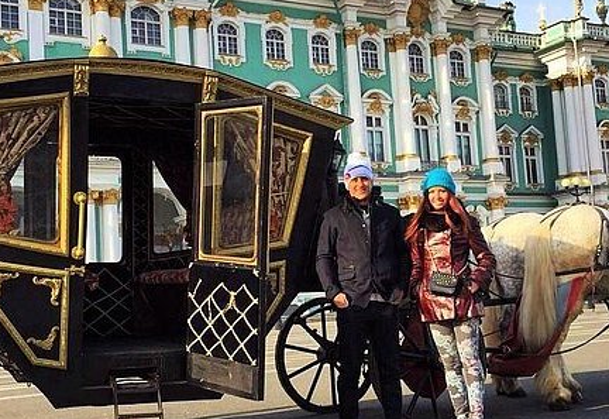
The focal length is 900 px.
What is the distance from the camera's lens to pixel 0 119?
5703mm

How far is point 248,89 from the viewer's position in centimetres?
634

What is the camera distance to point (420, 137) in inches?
1318

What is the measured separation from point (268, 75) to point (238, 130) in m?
24.8

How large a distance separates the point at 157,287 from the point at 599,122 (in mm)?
35403

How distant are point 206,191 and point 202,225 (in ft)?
0.79

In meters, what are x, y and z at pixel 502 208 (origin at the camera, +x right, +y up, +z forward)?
(7.68, 0.06, 34.78)

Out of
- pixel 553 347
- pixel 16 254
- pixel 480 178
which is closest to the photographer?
pixel 16 254

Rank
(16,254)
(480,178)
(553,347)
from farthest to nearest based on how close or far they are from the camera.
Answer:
(480,178), (553,347), (16,254)

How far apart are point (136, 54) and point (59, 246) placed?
22857 mm

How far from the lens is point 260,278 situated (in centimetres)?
595

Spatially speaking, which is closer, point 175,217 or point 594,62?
point 175,217

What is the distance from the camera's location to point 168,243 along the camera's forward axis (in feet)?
27.5

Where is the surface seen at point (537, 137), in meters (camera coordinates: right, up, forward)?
(10.43, 3.22, 39.95)

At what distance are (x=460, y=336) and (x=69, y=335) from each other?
262cm

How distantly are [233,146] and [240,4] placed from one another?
81.8ft

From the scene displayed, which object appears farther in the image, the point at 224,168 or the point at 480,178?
the point at 480,178

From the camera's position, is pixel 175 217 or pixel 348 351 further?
pixel 175 217

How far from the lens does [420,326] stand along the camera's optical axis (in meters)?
7.38

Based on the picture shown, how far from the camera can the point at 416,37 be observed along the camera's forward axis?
33.6 metres

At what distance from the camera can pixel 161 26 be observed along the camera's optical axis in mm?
28417

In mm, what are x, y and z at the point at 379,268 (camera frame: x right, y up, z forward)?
(530, -415, 6327)

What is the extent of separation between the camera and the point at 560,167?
1574 inches
